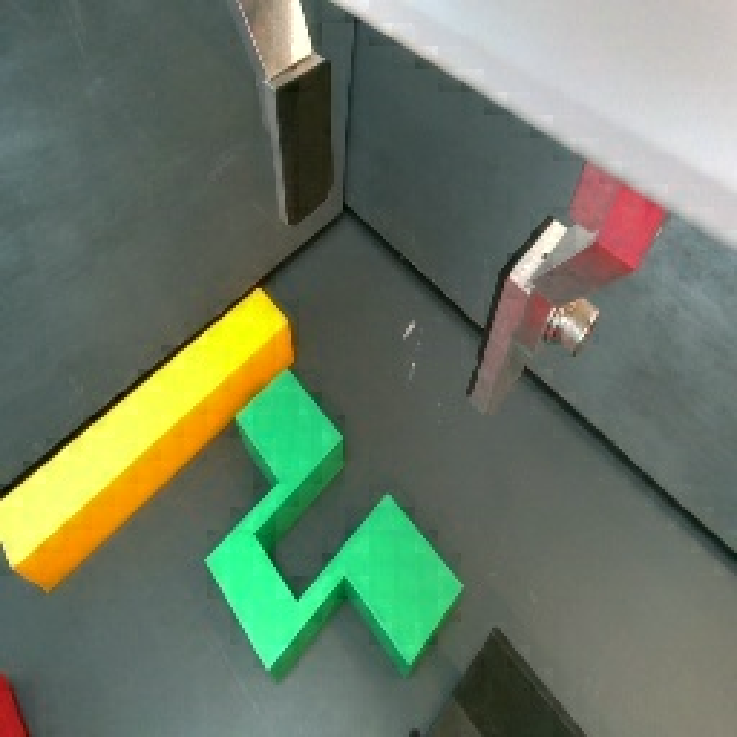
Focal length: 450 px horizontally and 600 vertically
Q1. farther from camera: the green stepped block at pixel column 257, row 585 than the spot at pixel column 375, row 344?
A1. No

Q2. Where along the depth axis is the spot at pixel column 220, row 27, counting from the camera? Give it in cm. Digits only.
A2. 33.7

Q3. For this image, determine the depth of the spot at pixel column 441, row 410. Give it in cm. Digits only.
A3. 34.1

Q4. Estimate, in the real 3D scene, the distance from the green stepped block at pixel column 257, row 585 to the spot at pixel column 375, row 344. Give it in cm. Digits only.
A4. 17.4

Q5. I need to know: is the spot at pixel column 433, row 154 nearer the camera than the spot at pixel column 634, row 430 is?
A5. No

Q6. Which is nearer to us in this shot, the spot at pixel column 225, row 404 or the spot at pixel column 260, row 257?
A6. spot at pixel column 225, row 404

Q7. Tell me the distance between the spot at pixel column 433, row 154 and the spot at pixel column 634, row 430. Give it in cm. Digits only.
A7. 22.3

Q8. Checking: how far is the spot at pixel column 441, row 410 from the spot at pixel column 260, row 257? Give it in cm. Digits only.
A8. 18.6

